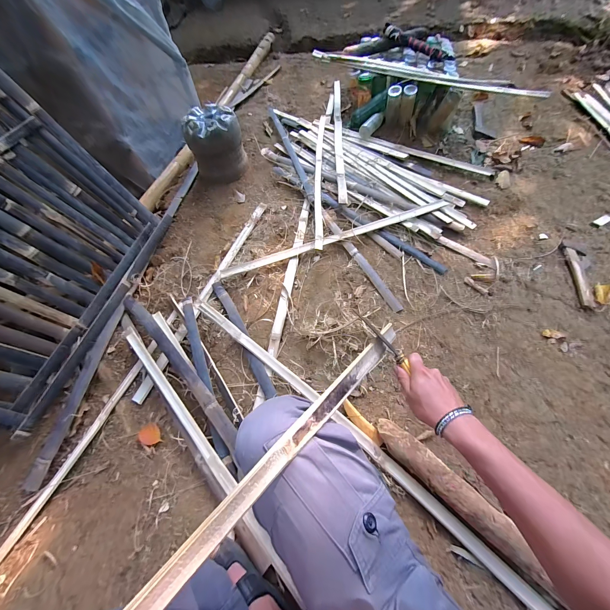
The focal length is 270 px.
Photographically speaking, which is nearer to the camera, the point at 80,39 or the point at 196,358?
the point at 196,358

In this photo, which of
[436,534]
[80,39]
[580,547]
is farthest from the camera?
[80,39]

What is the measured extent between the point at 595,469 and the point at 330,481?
0.73 meters

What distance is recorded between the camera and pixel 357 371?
0.43m

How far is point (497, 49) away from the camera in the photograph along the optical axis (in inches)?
72.39

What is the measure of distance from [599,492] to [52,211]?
171.4 centimetres

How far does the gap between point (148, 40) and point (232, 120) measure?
758mm

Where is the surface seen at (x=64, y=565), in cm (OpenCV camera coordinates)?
(-57.7, 62.5, 63.8)

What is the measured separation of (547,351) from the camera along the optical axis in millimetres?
763

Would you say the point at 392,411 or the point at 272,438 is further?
the point at 392,411

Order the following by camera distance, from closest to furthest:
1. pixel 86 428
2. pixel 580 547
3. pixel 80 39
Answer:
pixel 580 547 → pixel 86 428 → pixel 80 39

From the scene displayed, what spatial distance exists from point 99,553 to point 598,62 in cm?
321.6

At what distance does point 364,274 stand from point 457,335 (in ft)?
1.13

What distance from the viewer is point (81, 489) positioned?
0.74 m

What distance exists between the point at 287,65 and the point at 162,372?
7.575 ft

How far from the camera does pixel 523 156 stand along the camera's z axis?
1.22m

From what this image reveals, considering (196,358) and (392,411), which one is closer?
(392,411)

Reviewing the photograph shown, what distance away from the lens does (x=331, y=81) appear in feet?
5.74

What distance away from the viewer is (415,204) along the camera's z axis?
1.04 m

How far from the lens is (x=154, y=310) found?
98.4 centimetres

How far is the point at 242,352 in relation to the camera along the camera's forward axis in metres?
0.84

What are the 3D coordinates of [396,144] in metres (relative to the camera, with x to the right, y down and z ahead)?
(0.424, -0.740, 1.228)

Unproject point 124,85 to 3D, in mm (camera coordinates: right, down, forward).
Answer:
(-821, -1000, 1209)
